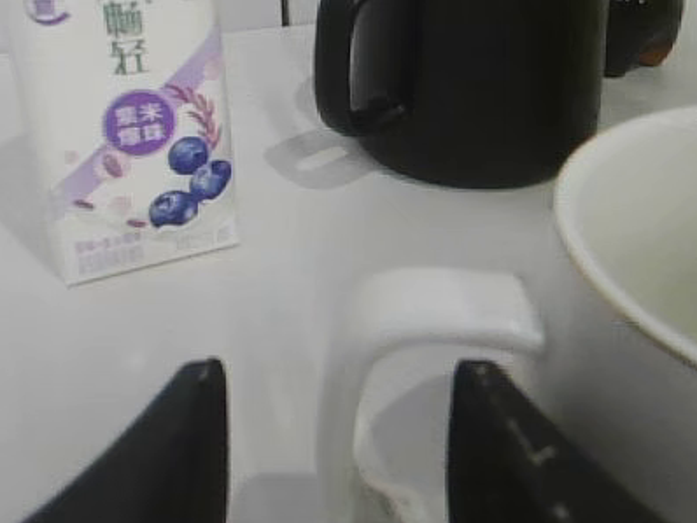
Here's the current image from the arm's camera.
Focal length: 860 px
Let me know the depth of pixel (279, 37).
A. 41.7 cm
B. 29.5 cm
A
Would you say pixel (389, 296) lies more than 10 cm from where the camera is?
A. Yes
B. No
A
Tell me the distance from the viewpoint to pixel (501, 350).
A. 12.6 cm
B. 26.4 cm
A
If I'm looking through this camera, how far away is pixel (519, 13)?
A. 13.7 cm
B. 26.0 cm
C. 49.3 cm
B
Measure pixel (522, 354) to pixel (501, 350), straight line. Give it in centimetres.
0.3 cm
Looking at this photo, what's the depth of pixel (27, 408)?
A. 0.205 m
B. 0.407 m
A
